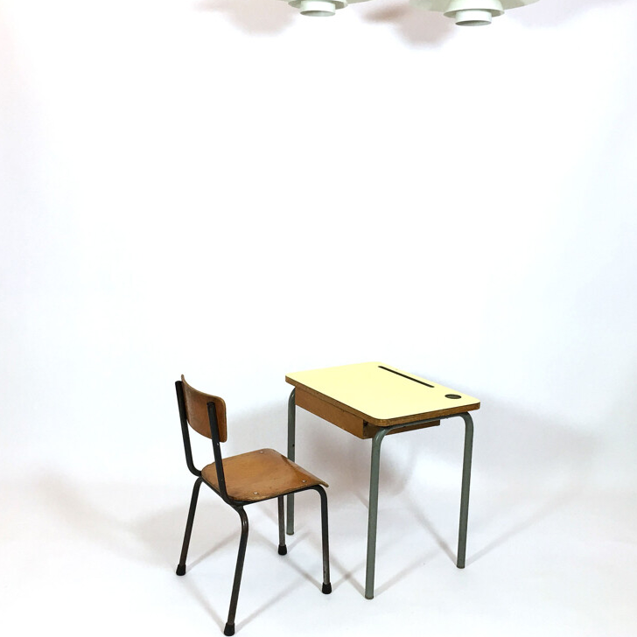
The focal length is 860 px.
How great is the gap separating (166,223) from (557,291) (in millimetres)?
1688

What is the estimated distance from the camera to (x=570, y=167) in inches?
141

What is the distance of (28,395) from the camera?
12.1 feet

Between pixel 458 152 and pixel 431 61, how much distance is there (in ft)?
1.27

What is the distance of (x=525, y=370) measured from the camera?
374 centimetres

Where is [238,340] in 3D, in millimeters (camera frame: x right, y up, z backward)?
(-345, -96, -3700)

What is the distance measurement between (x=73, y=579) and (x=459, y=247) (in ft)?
6.61

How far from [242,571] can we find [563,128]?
2.18 meters

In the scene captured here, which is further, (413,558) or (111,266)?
(111,266)

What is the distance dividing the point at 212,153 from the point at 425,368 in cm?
129

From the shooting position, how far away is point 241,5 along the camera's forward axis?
3.42 meters

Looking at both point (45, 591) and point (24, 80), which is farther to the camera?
point (24, 80)

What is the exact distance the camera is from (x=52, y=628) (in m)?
2.53

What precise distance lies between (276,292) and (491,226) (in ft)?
3.14

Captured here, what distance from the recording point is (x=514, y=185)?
11.8 ft

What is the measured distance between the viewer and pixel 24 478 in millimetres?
3583

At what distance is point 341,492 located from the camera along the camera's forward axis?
3.62m

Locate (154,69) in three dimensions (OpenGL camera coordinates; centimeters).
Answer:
(-66, 100, -344)

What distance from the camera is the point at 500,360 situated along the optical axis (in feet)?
12.2

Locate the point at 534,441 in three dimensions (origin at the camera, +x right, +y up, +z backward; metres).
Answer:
(0.95, -0.54, -3.76)

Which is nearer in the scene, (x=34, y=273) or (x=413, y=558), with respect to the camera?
(x=413, y=558)
